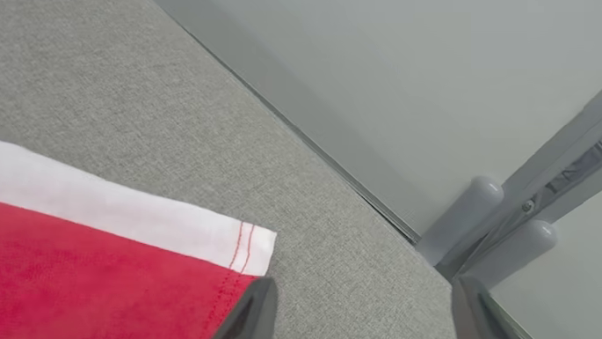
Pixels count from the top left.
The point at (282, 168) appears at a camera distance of 269 millimeters.
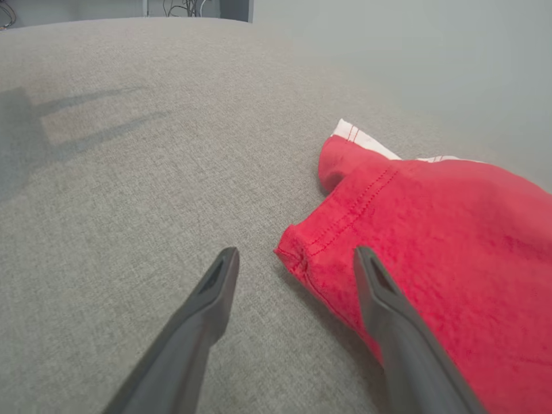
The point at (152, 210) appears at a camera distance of 163 millimeters.
